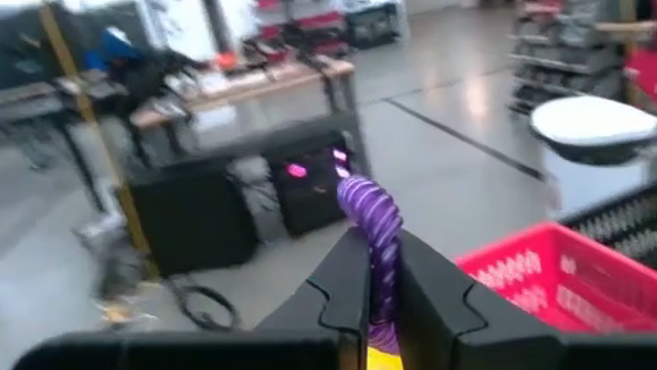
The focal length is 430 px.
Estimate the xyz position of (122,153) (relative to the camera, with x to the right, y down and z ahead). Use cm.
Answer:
(-131.8, -19.9, 276.2)

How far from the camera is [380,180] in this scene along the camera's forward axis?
290.4cm

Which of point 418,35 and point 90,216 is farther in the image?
point 418,35

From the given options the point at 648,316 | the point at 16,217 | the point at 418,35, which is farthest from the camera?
the point at 418,35

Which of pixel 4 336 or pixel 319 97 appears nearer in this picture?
pixel 4 336

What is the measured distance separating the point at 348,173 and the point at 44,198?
10.435 ft

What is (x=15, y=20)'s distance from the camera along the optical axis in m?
2.38

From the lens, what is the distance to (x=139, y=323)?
6.750 feet

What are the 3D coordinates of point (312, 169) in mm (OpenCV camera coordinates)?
(-89, -87, 2454)

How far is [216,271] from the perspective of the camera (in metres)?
2.36

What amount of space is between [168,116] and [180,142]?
36.3 centimetres

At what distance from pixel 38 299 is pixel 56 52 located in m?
1.39

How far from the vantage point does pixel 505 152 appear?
284.2 centimetres

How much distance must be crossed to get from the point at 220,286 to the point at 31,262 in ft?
5.21

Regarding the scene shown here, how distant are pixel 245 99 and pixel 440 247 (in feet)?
4.30

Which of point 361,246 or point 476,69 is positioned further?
point 476,69

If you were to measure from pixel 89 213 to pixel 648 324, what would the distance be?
388.8 centimetres

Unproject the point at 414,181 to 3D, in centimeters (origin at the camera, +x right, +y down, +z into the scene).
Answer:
(56.0, -2.2, 277.2)

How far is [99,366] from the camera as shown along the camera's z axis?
3.5cm

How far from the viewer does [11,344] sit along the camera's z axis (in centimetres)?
207.4

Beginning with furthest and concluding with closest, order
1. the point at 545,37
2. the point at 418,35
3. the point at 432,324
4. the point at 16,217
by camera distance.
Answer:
the point at 418,35
the point at 16,217
the point at 545,37
the point at 432,324

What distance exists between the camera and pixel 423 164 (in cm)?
300.1

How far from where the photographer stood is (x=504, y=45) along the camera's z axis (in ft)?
16.59
